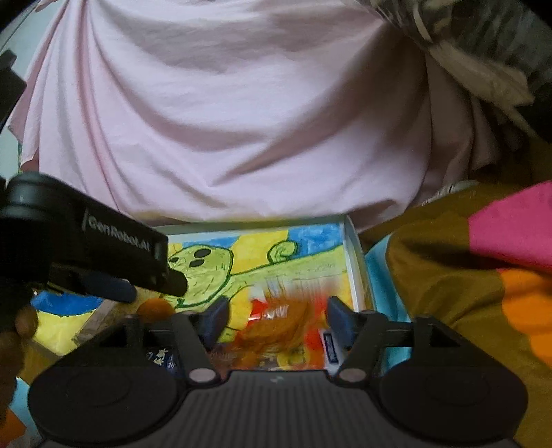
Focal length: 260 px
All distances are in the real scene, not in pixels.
(1) distance the spot at pixel <493, 205> and the spot at pixel <217, 37>
Solution: 42.3 cm
(2) distance the spot at pixel <92, 188> and the spot at pixel <173, 74>
Solution: 23.6 cm
(3) distance the spot at pixel <356, 327> and the spot at pixel <294, 288>
Solution: 14.3 cm
